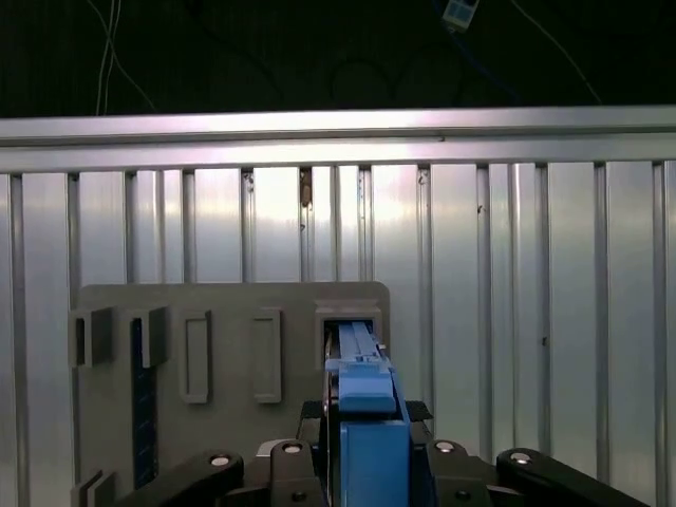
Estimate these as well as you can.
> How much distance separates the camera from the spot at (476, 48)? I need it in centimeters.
110.3 cm
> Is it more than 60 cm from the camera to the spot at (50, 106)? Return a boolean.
true
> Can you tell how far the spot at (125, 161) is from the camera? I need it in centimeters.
28.5 cm
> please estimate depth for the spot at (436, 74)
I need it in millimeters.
1104 mm
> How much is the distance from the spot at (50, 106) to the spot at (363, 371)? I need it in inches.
53.1 in
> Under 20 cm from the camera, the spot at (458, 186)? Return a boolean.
false
